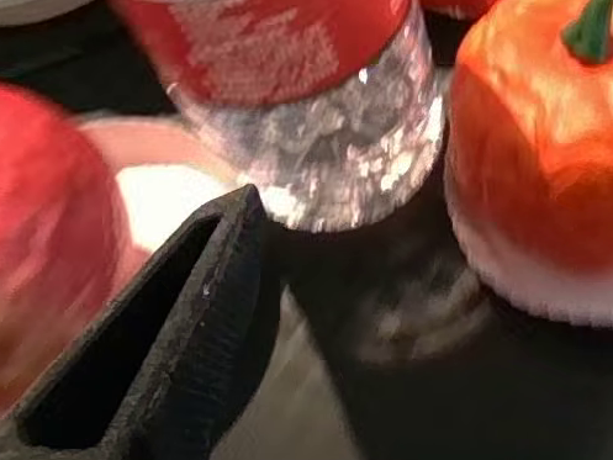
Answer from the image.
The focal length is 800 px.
the glossy orange-red pepper located at (588, 121) distance from viewpoint = 0.167 metres
pixel (333, 294) distance from the glossy orange-red pepper located at (588, 121) = 0.089 metres
measured depth of pixel (438, 382) = 0.204 metres
sensor-to-pixel (321, 448) distance = 0.206 metres
pixel (333, 294) depth estimate = 0.225 metres
pixel (366, 456) depth estimate = 0.201 metres
viewer distance to pixel (460, 275) = 0.216 metres
